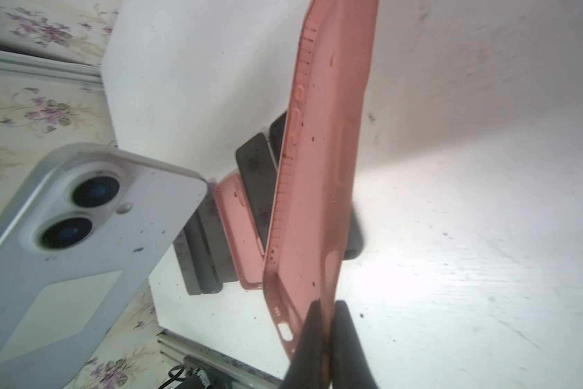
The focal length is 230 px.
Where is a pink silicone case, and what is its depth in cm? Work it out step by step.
Pixel: (243, 239)
Edges: (225, 177), (257, 288)
Size in the image = √((257 − 225)² + (288 − 177)²) = 116 px
True size ≈ 15.6 cm
Distance = focal length × true size ÷ size in the image = 230 × 15.6 ÷ 116 = 30.9 cm
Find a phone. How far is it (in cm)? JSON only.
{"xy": [101, 208], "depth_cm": 8.9}
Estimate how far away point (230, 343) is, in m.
0.404
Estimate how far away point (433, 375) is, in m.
0.194
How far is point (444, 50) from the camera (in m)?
0.160
